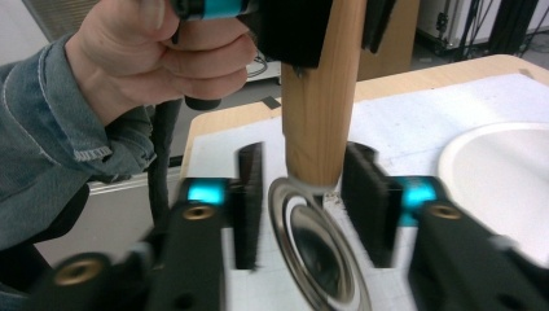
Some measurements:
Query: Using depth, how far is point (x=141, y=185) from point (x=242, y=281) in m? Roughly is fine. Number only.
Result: 1.32
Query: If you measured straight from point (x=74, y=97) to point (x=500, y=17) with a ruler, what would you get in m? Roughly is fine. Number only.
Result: 1.40
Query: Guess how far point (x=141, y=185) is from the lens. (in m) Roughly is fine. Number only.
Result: 1.39
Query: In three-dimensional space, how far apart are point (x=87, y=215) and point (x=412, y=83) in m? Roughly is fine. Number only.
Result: 1.43
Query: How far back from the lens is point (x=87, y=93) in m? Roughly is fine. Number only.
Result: 0.19
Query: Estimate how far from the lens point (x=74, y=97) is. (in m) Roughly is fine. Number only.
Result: 0.18
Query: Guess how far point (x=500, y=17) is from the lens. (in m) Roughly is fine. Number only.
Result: 1.05
